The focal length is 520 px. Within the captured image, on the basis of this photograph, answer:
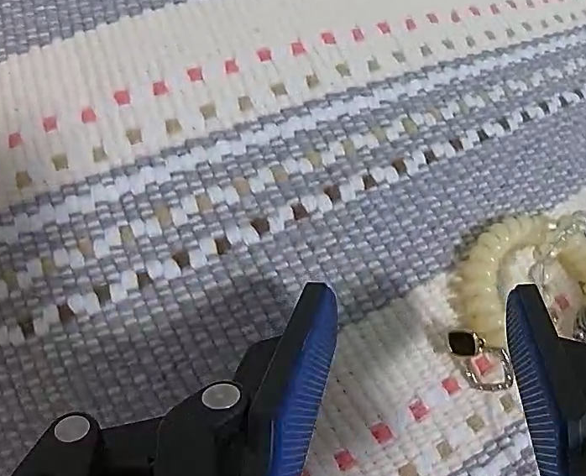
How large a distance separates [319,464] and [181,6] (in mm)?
152

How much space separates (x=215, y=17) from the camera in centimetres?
17.0

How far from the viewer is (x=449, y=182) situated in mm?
168

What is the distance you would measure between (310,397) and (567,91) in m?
0.18

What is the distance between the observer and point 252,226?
0.499 feet

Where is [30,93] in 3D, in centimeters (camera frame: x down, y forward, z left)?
(-4.1, 14.8, 8.8)

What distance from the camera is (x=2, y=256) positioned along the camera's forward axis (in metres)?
0.13

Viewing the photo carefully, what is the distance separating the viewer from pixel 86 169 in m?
0.15

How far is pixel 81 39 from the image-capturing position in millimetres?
157

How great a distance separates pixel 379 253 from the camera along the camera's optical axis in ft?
0.51

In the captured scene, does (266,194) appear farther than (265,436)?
Yes

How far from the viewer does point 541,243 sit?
0.15 metres

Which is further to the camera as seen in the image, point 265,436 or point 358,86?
point 358,86

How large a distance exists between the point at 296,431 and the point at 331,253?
7.0 centimetres

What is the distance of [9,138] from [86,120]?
2.7 centimetres

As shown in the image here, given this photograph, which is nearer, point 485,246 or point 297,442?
point 297,442

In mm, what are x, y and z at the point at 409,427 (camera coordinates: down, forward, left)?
(54, 136, -30)

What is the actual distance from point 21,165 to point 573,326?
183mm

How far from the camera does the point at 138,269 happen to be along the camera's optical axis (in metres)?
0.14

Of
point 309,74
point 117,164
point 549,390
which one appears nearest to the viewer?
point 549,390

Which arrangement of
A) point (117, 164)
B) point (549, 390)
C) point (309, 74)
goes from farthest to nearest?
point (309, 74)
point (117, 164)
point (549, 390)

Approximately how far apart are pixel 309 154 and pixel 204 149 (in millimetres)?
33

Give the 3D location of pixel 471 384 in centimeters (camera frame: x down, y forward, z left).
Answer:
(4.5, 14.2, -5.0)
